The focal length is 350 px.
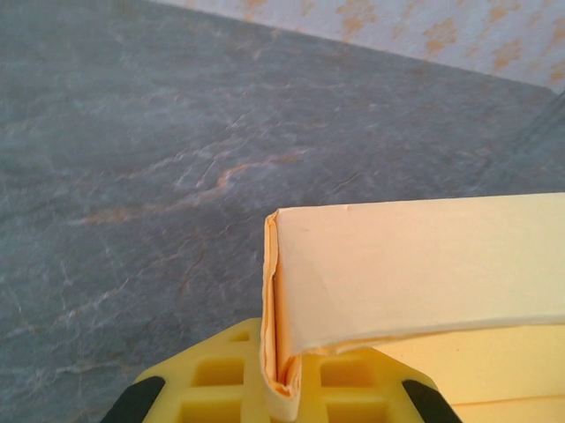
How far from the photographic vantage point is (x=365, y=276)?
0.215ft

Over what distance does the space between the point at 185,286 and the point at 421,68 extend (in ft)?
1.58

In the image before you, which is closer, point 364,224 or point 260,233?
point 364,224

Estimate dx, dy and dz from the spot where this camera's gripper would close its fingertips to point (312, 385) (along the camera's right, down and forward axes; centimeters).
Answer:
(0.5, -0.4, -3.3)

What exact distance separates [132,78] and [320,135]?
167mm

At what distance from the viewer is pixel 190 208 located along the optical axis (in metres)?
0.22

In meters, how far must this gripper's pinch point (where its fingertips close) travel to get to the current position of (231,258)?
0.12

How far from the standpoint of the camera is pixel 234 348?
7.4cm

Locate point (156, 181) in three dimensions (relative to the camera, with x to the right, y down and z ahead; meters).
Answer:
(-0.080, -0.020, 0.227)

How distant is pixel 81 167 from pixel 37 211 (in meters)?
0.04

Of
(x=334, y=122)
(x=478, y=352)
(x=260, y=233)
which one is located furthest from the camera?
(x=334, y=122)

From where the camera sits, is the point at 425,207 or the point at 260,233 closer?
the point at 425,207

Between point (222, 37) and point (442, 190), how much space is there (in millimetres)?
283

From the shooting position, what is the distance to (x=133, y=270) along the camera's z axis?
7.23 inches

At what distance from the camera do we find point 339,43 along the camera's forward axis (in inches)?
18.60

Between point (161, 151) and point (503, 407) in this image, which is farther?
point (161, 151)

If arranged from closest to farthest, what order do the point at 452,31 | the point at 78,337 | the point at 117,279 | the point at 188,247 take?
the point at 78,337 → the point at 117,279 → the point at 188,247 → the point at 452,31

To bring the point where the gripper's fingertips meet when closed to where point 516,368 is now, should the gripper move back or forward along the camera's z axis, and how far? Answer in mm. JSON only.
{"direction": "forward", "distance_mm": 30}

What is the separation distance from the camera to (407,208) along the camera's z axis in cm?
7.9

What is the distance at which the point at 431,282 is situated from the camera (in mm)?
64

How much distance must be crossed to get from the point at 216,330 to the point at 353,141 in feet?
0.72

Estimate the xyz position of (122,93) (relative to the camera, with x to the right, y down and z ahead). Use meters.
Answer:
(-0.123, -0.093, 0.272)

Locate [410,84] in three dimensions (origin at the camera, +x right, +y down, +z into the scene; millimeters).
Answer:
(175, -170, 456)

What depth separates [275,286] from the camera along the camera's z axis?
70 mm

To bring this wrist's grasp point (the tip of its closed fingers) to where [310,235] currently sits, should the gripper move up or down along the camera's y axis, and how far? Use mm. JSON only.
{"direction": "up", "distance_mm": 30}

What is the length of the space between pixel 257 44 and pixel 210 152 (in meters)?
0.20

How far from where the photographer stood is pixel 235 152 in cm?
26.7
